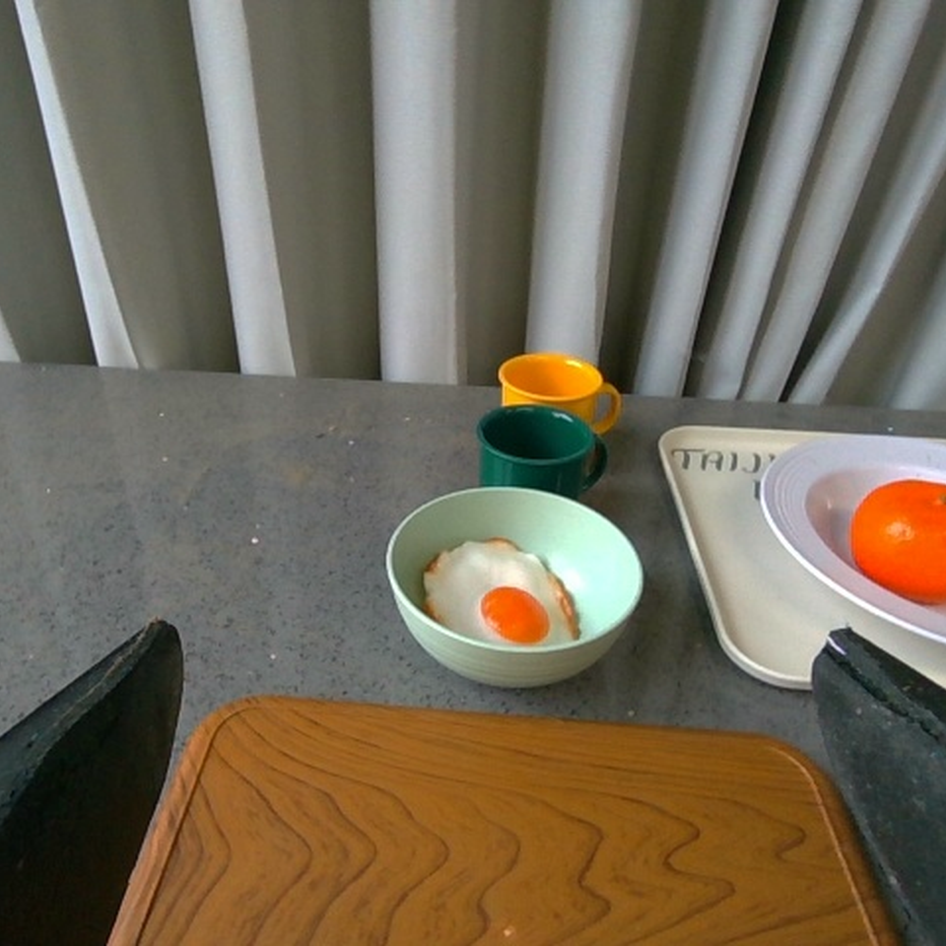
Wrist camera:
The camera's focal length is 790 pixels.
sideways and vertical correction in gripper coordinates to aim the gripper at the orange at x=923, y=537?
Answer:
Right by 265 millimeters, down by 167 millimeters.
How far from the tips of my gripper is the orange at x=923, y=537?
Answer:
About 416 millimeters.
